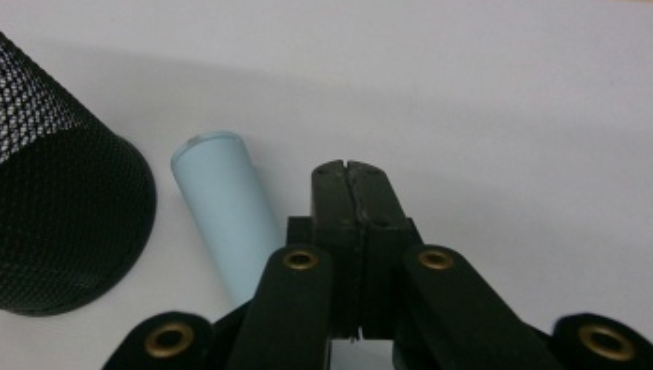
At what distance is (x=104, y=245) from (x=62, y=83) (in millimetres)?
109

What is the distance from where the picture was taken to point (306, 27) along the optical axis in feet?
0.67

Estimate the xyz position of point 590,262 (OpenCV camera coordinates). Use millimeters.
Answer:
(100, 29, 159)

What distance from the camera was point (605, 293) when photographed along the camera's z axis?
6.08 inches

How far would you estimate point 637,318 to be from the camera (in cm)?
15.1

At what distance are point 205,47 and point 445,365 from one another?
7.58 inches

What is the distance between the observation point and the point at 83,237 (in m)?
0.13

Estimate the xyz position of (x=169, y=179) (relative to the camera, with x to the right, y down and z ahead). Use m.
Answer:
(-0.070, -0.003, 0.179)

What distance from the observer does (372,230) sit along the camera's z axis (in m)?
0.07

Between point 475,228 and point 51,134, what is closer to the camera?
point 51,134

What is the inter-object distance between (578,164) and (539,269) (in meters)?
0.05

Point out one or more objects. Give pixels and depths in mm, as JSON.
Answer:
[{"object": "light blue hairbrush", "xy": [227, 215], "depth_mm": 139}]

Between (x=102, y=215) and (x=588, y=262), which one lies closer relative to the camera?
(x=102, y=215)

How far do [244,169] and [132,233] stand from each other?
0.174 feet

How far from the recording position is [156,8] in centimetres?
21.6

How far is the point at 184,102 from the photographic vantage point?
7.61 inches

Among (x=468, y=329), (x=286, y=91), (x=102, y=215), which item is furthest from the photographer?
(x=286, y=91)

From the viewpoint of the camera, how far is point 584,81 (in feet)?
0.61
